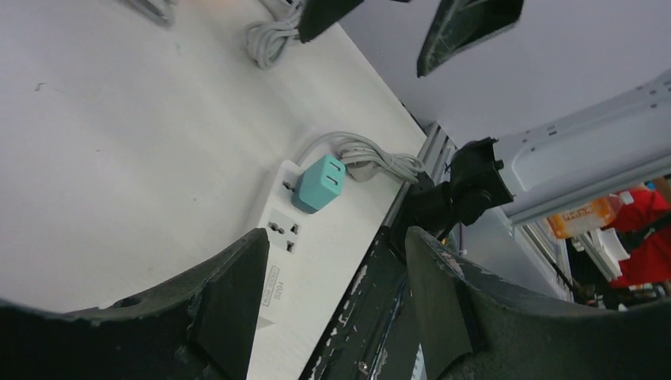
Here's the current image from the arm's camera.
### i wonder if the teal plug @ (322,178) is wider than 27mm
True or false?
true

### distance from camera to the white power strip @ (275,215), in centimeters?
31.0cm

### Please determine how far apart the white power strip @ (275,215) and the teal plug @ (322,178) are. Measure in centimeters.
5.5cm

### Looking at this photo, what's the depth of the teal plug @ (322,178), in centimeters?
30.2cm

